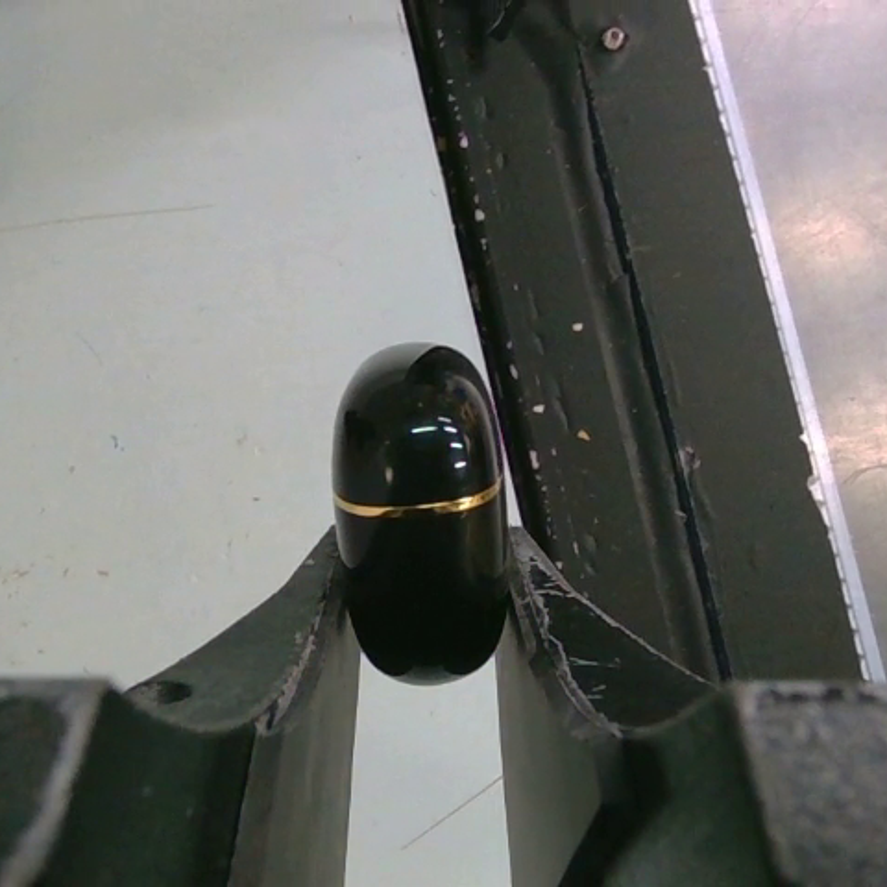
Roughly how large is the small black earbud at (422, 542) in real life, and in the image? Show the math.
Real size ≈ 4.6 cm
Edges: (409, 344), (432, 683)
Size in pixels = sqrt((432 - 409)^2 + (683 - 344)^2) = 340 px
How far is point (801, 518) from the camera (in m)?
0.331
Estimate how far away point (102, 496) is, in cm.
29.4
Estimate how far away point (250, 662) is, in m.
0.086
